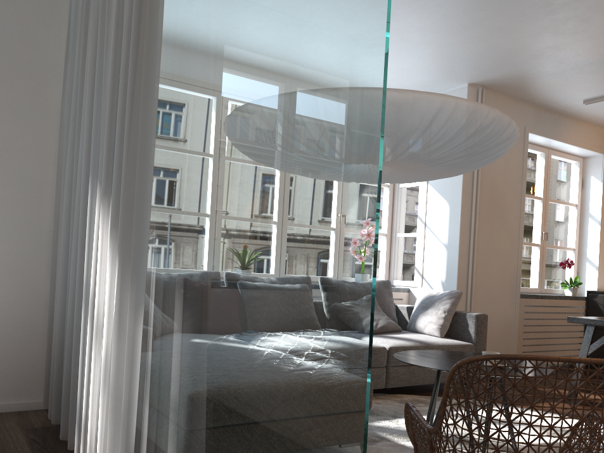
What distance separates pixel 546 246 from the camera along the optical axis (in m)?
6.45

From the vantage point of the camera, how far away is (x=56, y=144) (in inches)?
135

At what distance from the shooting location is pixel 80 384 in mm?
2370

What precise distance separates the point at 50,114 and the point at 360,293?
298 centimetres

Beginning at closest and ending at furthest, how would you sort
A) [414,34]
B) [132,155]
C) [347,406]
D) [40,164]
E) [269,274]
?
[347,406]
[269,274]
[132,155]
[40,164]
[414,34]

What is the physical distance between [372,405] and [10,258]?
251 centimetres

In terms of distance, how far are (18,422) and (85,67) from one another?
6.33ft

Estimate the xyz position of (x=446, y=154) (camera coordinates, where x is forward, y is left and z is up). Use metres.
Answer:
(2.55, -0.65, 0.32)

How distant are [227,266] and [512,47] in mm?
3894

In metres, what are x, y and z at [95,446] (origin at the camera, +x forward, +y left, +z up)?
(2.26, 0.86, -0.92)

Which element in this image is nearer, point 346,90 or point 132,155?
point 346,90

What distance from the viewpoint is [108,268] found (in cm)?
211

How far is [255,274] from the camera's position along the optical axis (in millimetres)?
1402

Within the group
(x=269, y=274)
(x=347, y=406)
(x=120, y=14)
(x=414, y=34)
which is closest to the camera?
(x=347, y=406)

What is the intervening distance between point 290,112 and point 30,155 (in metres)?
2.56

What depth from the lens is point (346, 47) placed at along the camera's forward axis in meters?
1.16

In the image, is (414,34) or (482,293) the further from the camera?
(482,293)

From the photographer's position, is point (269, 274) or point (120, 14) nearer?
point (269, 274)

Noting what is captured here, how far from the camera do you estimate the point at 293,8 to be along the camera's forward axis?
135 cm

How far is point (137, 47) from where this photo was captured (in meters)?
2.08

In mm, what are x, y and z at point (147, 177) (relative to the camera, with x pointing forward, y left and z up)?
(1912, 524, 166)

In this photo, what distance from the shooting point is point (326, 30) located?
1230mm

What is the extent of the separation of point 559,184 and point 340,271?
180 feet
